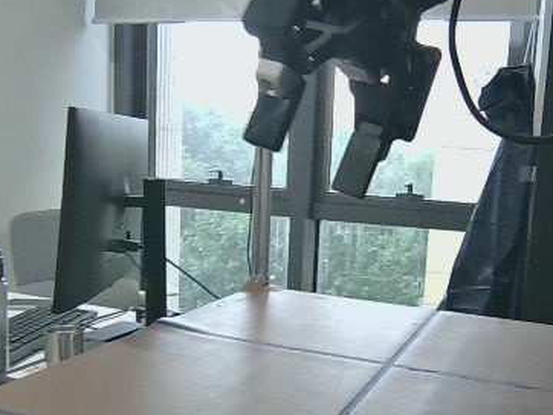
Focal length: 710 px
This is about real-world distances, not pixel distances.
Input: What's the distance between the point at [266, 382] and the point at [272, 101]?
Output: 61.6 cm
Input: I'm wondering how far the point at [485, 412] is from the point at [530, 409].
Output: 6.5 cm
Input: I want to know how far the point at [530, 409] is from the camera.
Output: 85.8 cm
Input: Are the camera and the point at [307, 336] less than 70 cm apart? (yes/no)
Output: No
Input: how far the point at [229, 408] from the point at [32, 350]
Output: 56.5 cm
